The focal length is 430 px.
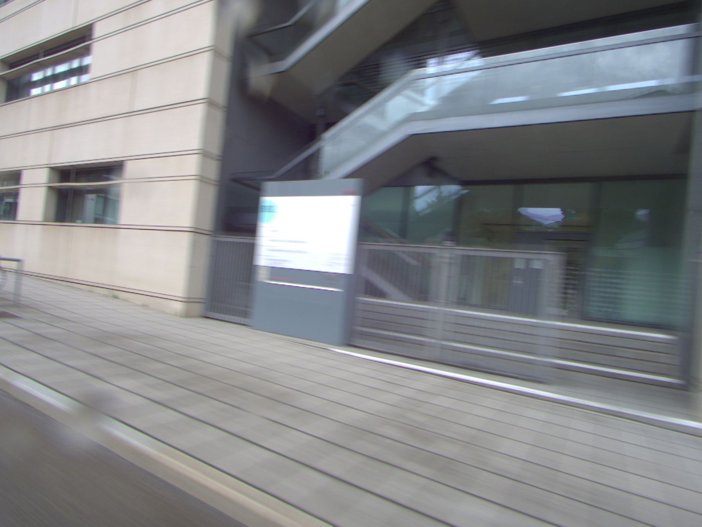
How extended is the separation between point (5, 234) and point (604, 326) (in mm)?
18712

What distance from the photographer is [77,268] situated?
12.6m

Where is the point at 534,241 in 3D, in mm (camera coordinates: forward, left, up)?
(12682, -5298, 606)

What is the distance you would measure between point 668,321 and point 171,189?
1174cm

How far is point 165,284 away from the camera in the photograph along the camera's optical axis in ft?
34.5

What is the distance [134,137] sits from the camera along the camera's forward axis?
11627 millimetres

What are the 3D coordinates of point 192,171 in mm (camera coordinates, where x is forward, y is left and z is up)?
(10338, 3804, 2113)

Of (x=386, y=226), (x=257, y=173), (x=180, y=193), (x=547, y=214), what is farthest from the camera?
(x=386, y=226)

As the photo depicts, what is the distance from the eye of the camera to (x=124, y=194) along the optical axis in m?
11.6

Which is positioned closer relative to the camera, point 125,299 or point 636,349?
point 636,349

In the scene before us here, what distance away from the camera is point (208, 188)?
34.6 ft

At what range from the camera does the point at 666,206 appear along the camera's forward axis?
446 inches

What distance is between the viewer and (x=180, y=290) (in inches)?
402

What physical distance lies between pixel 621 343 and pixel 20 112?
766 inches

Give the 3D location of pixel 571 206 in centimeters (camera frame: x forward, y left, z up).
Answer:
(1297, -650, 162)

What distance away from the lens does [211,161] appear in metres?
10.6

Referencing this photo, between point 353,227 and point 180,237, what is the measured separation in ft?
15.1

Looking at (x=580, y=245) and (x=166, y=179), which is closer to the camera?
(x=166, y=179)

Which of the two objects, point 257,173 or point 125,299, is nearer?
point 125,299

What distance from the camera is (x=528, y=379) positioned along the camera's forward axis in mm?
6781

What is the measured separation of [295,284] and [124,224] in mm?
5743

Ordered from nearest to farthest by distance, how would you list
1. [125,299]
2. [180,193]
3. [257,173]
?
[180,193] < [125,299] < [257,173]

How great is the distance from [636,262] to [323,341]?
868cm
